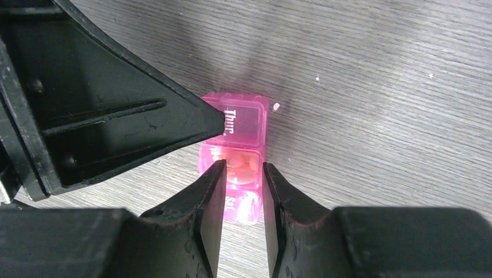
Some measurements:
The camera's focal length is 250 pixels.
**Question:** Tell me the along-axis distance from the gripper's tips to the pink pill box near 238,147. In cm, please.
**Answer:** 0.7

